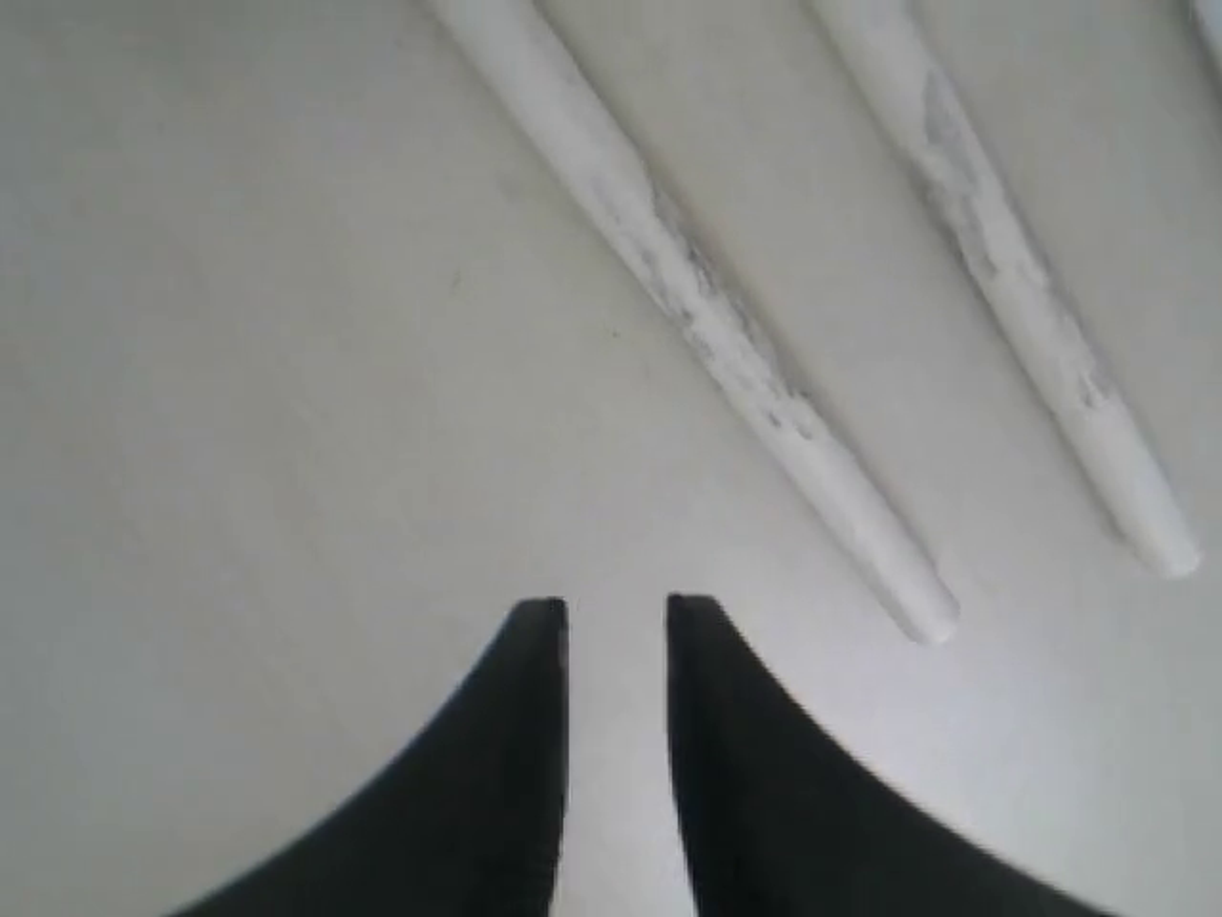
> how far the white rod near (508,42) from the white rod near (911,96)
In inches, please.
~2.8 inches
